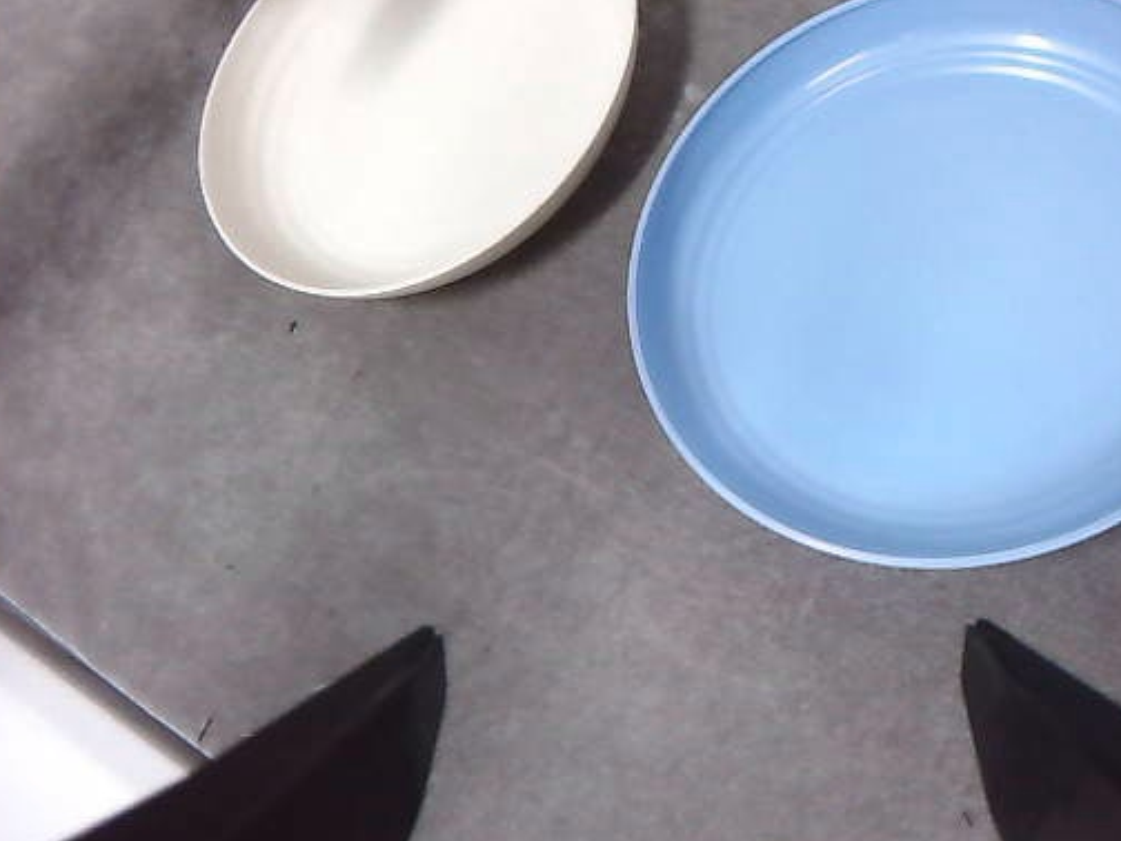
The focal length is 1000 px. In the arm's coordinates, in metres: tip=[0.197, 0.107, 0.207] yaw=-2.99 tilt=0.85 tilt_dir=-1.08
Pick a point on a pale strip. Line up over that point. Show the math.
Pale strip: pixel (41, 755)
Going straight down, the gripper lands at: (939, 775)
Error right in the image ≈ -0.330 m
Error up in the image ≈ 0.013 m
Image right, in the arm's axes = (cos(yaw), sin(yaw)) = (cos(-2.99), sin(-2.99)) = (-0.989, -0.151)
Image up, in the arm's axes = (-sin(yaw), cos(yaw)) = (0.151, -0.989)
Move = error right · image right + error up · image up = -0.330 · (-0.989, -0.151) + 0.013 · (0.151, -0.989) = (0.328, 0.037) m
Goal = tip + move = (0.197, 0.107) + (0.328, 0.037) = (0.525, 0.144) m
Distance to move = √(0.328² + 0.037²) = 0.330 m
Lined up before moving (within 0.02 m)? 0.330 ≥ 0.02, so no
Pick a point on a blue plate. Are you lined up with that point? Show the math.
Blue plate: pixel (964, 265)
Going straight down, the gripper lands at: (939, 775)
Error right in the image ≈ 0.025 m
Error up in the image ≈ 0.155 m
Image right, in the arm's axes = (cos(yaw), sin(yaw)) = (cos(-2.99), sin(-2.99)) = (-0.989, -0.151)
Image up, in the arm's axes = (-sin(yaw), cos(yaw)) = (0.151, -0.989)
Move = error right · image right + error up · image up = 0.025 · (-0.989, -0.151) + 0.155 · (0.151, -0.989) = (-0.001, -0.157) m
Goal = tip + move = (0.197, 0.107) + (-0.001, -0.157) = (0.196, -0.050) m
Distance to move = √((-0.001)² + (-0.157)²) = 0.157 m
Lined up (within 0.02 m)? 0.157 ≥ 0.02, so no
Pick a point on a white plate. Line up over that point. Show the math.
White plate: pixel (419, 87)
Going straight down, the gripper lands at: (939, 775)
Error right in the image ≈ -0.190 m
Error up in the image ≈ 0.280 m
Image right, in the arm's axes = (cos(yaw), sin(yaw)) = (cos(-2.99), sin(-2.99)) = (-0.989, -0.151)
Image up, in the arm's axes = (-sin(yaw), cos(yaw)) = (0.151, -0.989)
Move = error right · image right + error up · image up = -0.190 · (-0.989, -0.151) + 0.280 · (0.151, -0.989) = (0.230, -0.248) m
Goal = tip + move = (0.197, 0.107) + (0.230, -0.248) = (0.427, -0.141) m
Distance to move = √(0.230² + (-0.248)²) = 0.338 m
Lined up before moving (within 0.02 m)? 0.338 ≥ 0.02, so no
